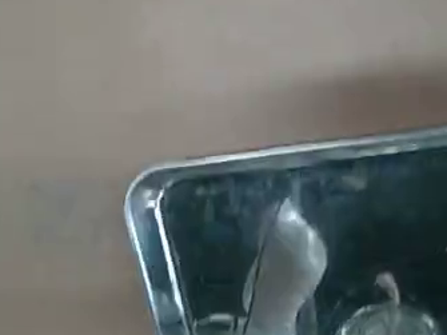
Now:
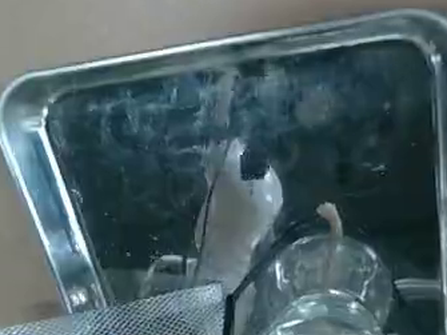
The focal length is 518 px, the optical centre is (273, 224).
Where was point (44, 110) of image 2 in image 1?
[161, 193]
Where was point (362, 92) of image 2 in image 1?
[430, 186]
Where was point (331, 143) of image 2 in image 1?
[402, 227]
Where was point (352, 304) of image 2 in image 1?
out of view
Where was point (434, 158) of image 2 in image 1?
out of view
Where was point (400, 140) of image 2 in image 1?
out of view
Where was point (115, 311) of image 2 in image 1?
out of view
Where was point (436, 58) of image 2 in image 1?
out of view
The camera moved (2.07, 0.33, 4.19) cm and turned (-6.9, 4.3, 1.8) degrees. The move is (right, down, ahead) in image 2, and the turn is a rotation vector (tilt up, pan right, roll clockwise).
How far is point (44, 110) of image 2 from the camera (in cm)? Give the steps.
In image 1: (161, 193)
Lens distortion: small
Without the rotation = (161, 193) rotated by (6.9, -4.3, -1.8) degrees = (116, 133)
Parallax in x = 116 - 44 = 72 px
Pixels from centre = 116 - 273 = -157 px
Depth = (focal length × move right - pixels from centre × move ahead) / parallax = (518 × 2.07 - (-157) × 4.19) / 72 = (1072.26 - (-657.83)) / 72 = 1730.09 / 72 = 24.0 cm
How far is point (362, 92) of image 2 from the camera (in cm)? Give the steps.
In image 1: (430, 186)
Lens distortion: small
Without the rotation = (430, 186) rotated by (6.9, -4.3, -1.8) degrees = (388, 119)
Parallax in y = 119 - 92 = 27 px
Pixels from centre = 119 - 224 = -105 px
Depth = (focal length × move down - pixels from centre × move ahead) / parallax = (518 × 0.33 - (-105) × 4.19) / 27 = (170.94 - (-439.95)) / 27 = 610.89 / 27 = 22.6 cm
